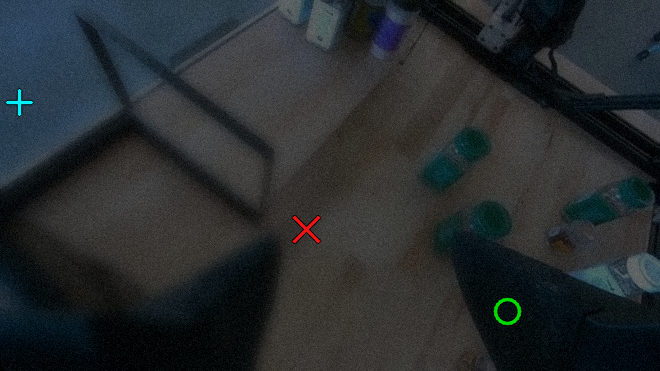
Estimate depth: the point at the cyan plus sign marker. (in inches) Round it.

47in.

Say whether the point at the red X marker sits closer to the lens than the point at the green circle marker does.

No.

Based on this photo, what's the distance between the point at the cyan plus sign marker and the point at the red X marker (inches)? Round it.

54in.

